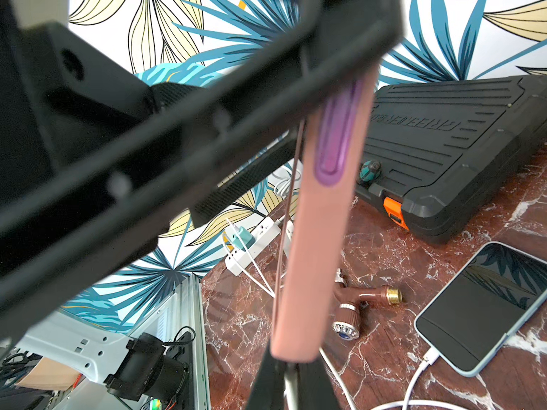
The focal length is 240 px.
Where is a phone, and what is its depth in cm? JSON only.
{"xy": [503, 284], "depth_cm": 28.0}
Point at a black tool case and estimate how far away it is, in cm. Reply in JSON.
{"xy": [453, 135], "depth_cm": 36.9}
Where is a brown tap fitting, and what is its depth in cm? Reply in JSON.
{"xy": [349, 296], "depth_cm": 36.8}
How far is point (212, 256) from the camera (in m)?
0.76
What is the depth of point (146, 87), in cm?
10.8
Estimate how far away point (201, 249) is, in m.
0.74
